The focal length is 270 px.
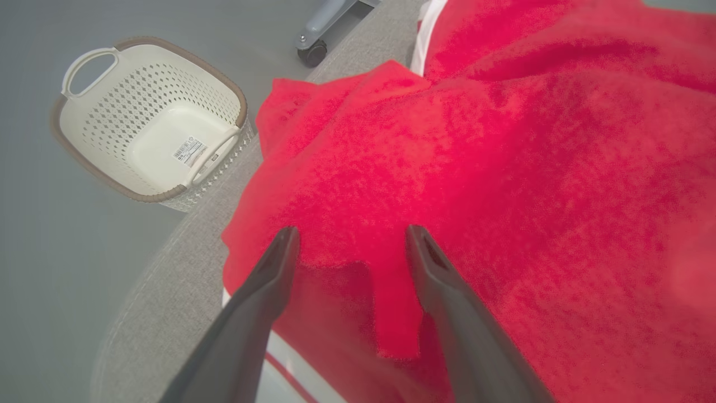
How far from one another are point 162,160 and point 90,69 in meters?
0.200

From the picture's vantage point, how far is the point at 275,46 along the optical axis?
64.8cm

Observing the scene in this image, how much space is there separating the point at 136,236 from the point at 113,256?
0.060 meters

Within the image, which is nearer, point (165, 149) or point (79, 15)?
point (165, 149)

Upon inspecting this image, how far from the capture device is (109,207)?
0.584 metres

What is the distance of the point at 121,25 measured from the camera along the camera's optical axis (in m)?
0.724

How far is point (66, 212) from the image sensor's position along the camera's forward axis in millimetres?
587

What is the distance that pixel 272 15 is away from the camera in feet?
2.206

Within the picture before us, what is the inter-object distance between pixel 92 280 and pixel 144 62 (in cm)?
45.2

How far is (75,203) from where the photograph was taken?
59.5 centimetres

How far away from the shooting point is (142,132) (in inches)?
21.73

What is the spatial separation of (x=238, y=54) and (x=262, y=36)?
0.074 m

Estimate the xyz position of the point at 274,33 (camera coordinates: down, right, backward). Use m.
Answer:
(-0.435, -0.204, -0.655)

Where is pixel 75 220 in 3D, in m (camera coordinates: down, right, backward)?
(0.017, -0.629, -0.581)

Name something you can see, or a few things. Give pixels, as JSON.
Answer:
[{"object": "white basket", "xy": [106, 112]}]

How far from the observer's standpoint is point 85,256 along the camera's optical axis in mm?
556
